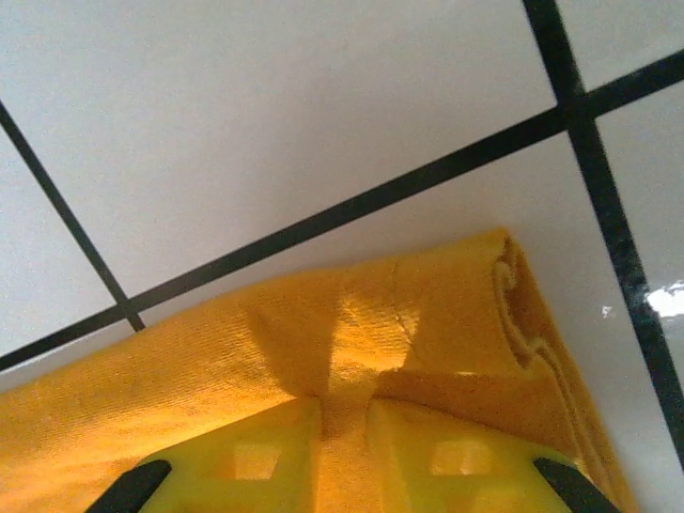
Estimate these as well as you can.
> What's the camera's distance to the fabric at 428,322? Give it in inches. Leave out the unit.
2.9
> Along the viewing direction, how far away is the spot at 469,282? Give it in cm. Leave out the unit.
6.8
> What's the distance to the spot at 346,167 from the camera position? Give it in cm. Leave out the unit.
7.5
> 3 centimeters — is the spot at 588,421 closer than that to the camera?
No
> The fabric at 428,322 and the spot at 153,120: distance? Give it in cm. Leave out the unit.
6.4
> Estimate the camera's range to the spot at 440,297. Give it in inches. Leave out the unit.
2.8
